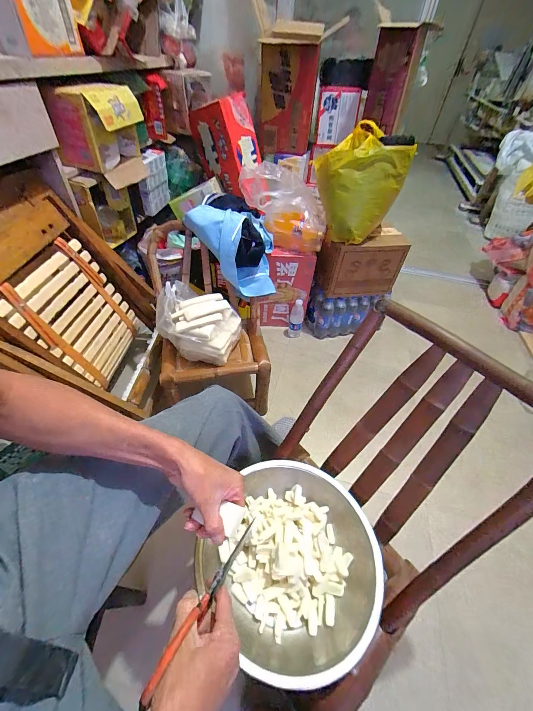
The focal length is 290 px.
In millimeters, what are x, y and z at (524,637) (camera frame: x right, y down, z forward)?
(658, 718, 740)

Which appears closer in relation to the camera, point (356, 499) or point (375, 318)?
point (375, 318)

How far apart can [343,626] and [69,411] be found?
57.7 centimetres

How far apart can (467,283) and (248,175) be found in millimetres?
1463

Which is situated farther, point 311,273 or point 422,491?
point 311,273

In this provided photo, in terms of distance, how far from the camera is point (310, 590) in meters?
0.552

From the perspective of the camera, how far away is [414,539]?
2.965 ft

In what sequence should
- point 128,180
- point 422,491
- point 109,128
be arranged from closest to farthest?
point 422,491
point 109,128
point 128,180

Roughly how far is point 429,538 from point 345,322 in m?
0.878

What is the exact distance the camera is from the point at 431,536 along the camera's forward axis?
2.920 ft

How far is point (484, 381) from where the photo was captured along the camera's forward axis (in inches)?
18.60

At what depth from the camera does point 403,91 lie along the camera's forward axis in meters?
1.101

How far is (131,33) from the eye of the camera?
0.950m

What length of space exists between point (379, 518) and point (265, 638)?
299 mm

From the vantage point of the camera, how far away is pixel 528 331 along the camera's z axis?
5.090ft

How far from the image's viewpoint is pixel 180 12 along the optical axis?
1159 mm

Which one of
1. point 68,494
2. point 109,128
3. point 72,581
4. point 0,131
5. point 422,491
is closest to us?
point 72,581

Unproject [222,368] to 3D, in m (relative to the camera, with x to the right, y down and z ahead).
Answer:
(-0.145, 0.044, 0.959)

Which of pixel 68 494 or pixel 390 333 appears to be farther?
pixel 390 333

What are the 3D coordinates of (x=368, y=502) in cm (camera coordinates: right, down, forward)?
(21.7, 31.4, 61.9)

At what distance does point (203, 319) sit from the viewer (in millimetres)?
920

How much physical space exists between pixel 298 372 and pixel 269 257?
0.511 m

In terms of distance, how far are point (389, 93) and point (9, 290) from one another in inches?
58.18
